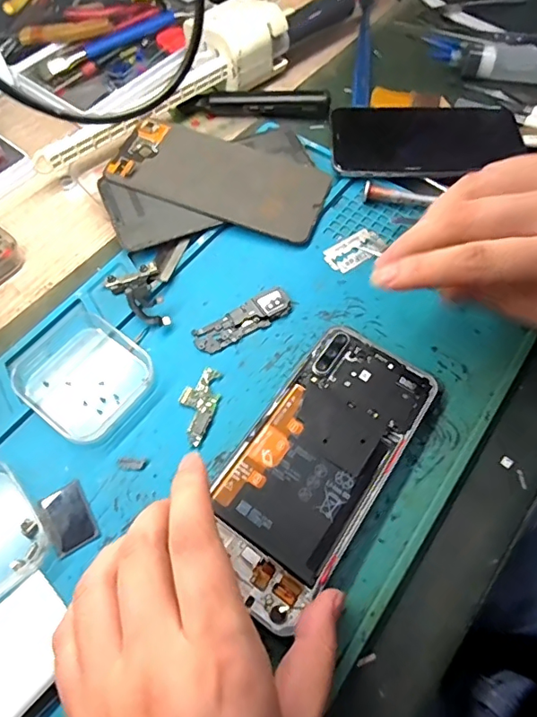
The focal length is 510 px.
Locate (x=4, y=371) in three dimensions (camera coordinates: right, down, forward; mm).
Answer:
(-154, 7, 293)

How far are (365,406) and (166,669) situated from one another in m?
0.159

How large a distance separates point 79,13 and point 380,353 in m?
0.409

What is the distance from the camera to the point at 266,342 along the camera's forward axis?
1.010 ft

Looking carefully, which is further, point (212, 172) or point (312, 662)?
point (212, 172)

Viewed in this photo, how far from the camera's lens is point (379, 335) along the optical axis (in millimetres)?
309

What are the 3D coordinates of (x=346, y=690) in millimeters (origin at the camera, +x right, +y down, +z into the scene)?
(34, 146, 228)

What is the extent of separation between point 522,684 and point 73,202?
0.488 meters

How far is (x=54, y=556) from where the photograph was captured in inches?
9.79

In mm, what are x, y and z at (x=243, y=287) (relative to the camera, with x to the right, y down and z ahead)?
(-16, -46, 326)

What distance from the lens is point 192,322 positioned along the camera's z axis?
12.32 inches

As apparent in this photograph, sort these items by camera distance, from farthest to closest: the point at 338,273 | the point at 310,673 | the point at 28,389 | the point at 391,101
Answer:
the point at 391,101 → the point at 338,273 → the point at 28,389 → the point at 310,673

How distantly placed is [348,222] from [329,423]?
0.509ft

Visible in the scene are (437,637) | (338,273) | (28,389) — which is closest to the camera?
(437,637)

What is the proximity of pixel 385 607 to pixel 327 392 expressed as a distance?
0.108 m

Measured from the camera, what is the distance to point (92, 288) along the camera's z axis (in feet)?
1.050

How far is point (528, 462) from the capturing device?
27.3cm

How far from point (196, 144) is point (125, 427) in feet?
0.708

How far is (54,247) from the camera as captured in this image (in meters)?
0.350

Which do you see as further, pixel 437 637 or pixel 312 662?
pixel 437 637

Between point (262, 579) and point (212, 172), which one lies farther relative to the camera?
point (212, 172)

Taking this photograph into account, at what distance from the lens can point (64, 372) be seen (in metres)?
0.291

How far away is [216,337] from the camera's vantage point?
0.307 meters
